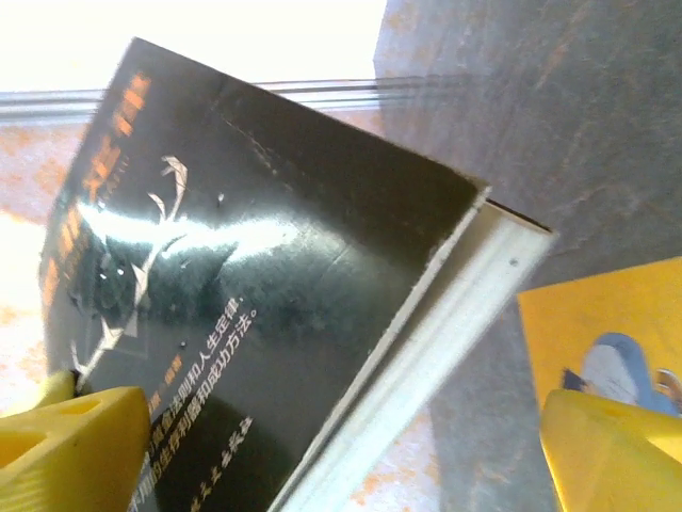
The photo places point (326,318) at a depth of 2.8 in.
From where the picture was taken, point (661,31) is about 6.8 in away.
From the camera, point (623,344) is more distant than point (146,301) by 3.0 in.
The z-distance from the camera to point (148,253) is 4.6 in.
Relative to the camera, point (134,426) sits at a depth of 3.4 in.
